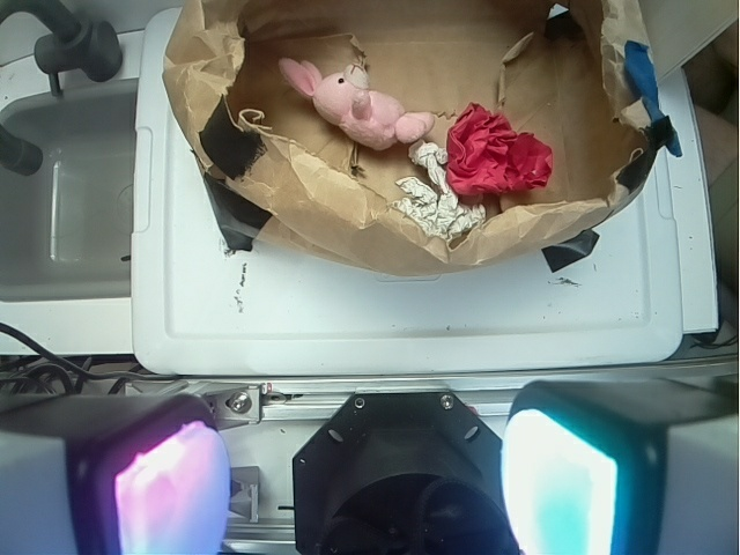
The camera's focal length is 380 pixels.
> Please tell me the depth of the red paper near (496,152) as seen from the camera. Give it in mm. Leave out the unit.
226
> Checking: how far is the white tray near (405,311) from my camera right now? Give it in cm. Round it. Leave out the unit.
27
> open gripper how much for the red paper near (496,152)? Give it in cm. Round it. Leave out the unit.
6
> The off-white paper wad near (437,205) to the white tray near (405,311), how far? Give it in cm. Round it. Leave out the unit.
8
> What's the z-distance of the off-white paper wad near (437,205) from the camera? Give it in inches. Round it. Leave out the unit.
9
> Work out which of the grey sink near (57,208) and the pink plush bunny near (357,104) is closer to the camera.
pink plush bunny
